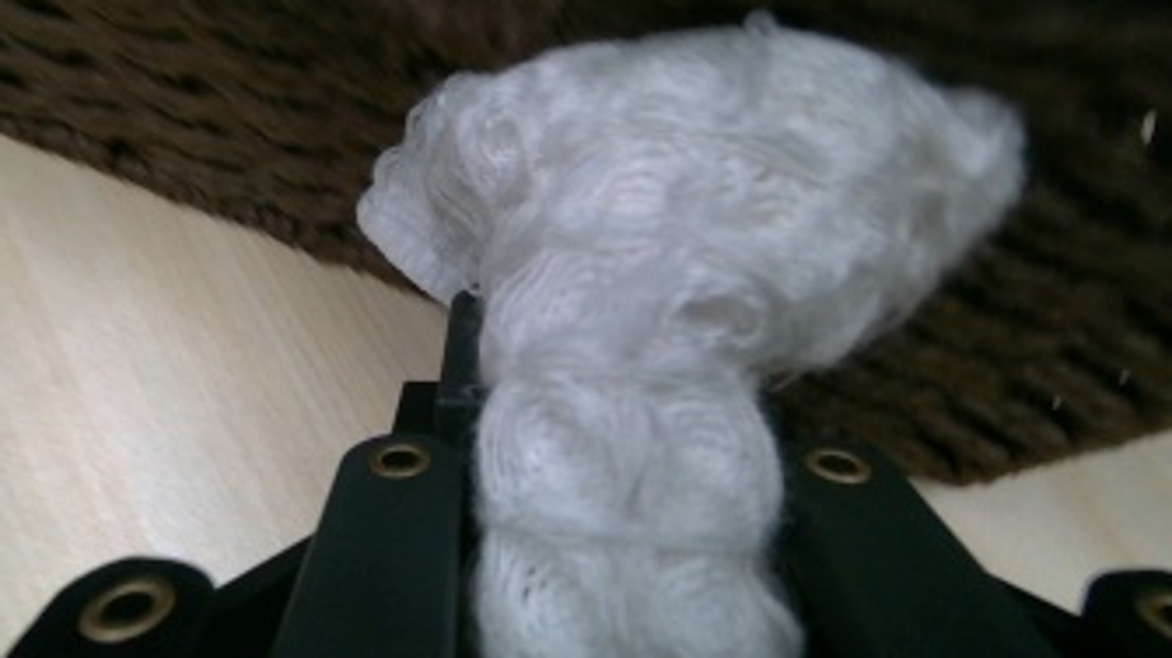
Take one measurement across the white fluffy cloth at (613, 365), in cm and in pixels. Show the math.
Actual span ≈ 5.4 cm
Opposite edges: (484, 651), (769, 20)
Span in pixels = sqrt((769 - 484)^2 + (651 - 20)^2) = 692 px
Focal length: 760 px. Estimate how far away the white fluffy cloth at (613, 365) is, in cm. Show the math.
Depth = focal length * actual span / span in pixels = 760 * 5.4 / 692 = 5.9 cm
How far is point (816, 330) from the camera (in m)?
0.07
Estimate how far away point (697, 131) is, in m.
0.06
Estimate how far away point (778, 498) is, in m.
0.07
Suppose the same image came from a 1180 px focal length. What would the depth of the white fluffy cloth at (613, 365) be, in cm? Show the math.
Depth = focal length * actual span / span in pixels = 1180 * 5.4 / 692 = 9.2 cm
